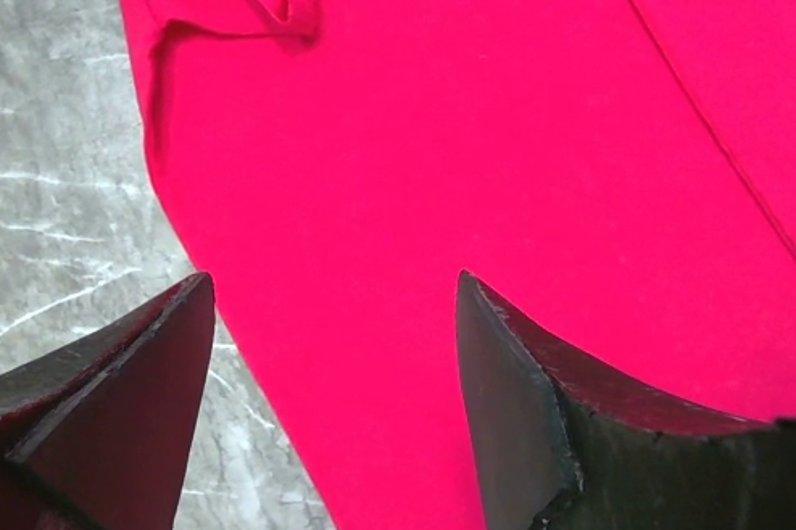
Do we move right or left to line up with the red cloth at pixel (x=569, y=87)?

Right

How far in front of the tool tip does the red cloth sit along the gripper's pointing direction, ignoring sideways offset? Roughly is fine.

7 in

